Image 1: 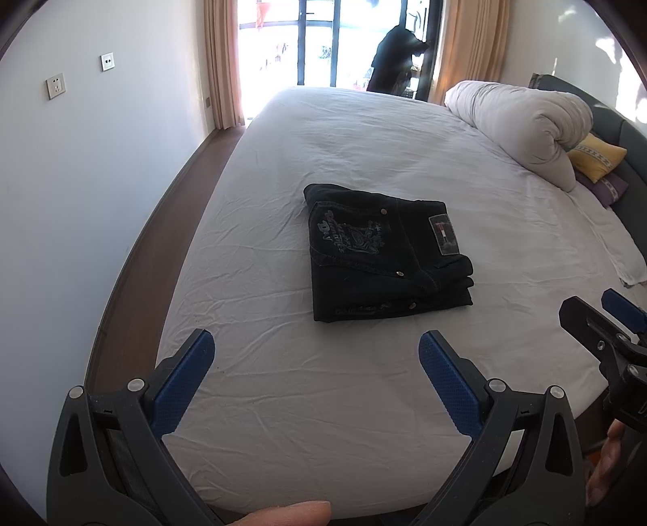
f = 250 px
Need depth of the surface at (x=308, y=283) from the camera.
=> roughly 13 in
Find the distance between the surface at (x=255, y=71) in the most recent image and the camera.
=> roughly 81 in
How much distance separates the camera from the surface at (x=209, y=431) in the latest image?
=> roughly 8 in
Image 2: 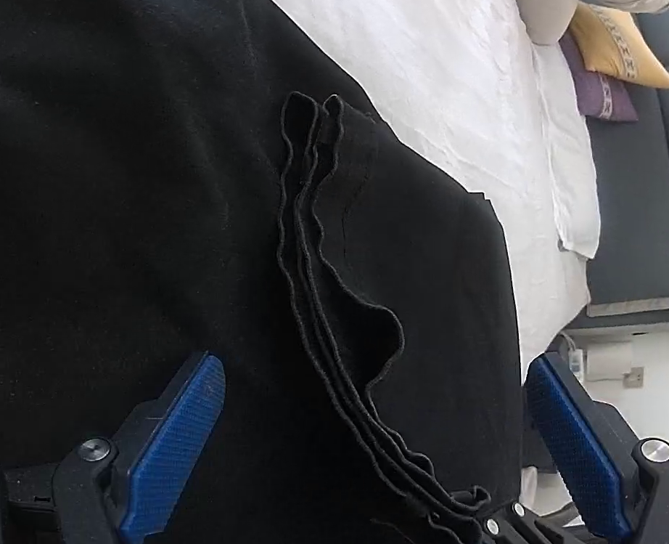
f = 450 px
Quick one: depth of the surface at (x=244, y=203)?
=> roughly 6 in
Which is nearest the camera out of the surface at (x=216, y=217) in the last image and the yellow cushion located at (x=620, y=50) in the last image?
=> the surface at (x=216, y=217) in the last image
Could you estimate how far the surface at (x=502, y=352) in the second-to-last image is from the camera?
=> roughly 11 in
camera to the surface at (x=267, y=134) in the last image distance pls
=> roughly 6 in
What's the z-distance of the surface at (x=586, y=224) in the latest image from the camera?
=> roughly 46 in
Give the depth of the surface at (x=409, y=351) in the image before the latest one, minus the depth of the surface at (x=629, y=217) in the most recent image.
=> -39 in
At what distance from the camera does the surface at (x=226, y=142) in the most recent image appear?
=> roughly 5 in
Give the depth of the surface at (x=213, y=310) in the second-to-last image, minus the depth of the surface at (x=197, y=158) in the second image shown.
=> 7 in
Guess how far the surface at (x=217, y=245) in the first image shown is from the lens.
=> roughly 14 in
